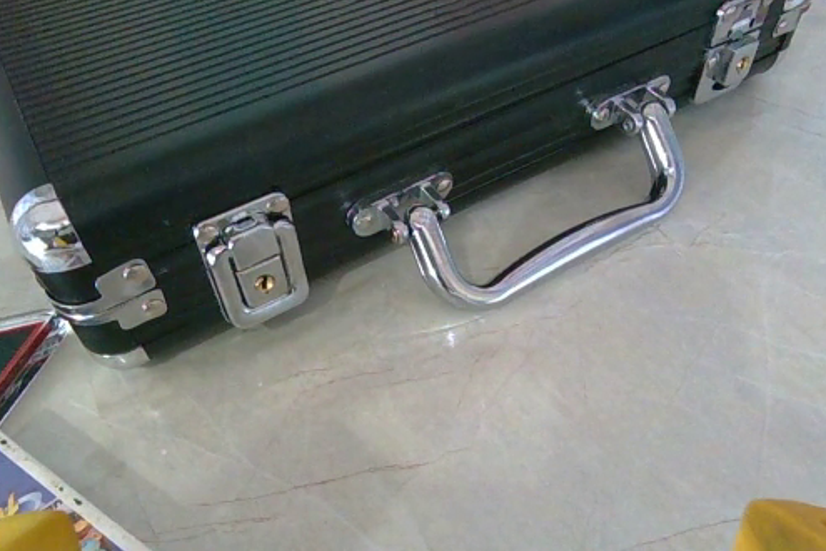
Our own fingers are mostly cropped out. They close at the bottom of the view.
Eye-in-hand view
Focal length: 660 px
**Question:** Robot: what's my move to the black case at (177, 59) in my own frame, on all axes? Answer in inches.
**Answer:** 2.7 in to the left, 2.0 in up, 5.5 in forward

